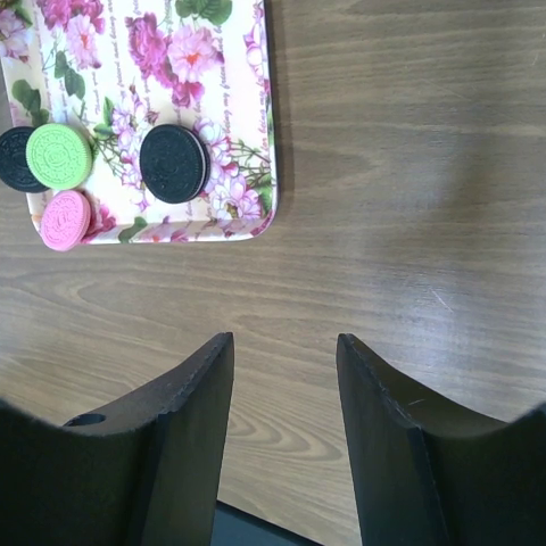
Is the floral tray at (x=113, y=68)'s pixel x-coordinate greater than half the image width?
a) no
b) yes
a) no
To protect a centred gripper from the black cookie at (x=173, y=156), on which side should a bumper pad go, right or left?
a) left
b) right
a) left
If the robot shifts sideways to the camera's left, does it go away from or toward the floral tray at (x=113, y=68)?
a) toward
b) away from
a) toward
